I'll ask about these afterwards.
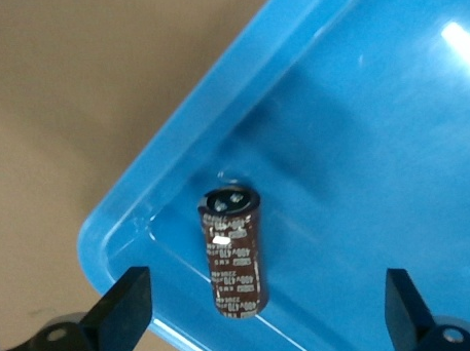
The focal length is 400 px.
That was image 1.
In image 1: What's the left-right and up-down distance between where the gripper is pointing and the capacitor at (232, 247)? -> Left by 0.7 inches, up by 0.3 inches
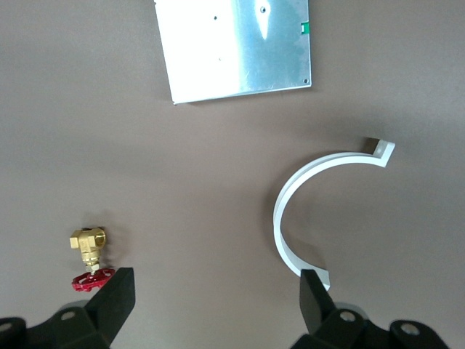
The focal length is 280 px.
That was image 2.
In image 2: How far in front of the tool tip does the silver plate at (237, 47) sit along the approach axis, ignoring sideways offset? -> ~3.9 inches
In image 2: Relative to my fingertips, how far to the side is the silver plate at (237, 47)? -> Right by 0.5 inches
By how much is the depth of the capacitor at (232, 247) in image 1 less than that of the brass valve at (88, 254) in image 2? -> 6.3 inches
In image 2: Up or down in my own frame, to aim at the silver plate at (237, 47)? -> Up
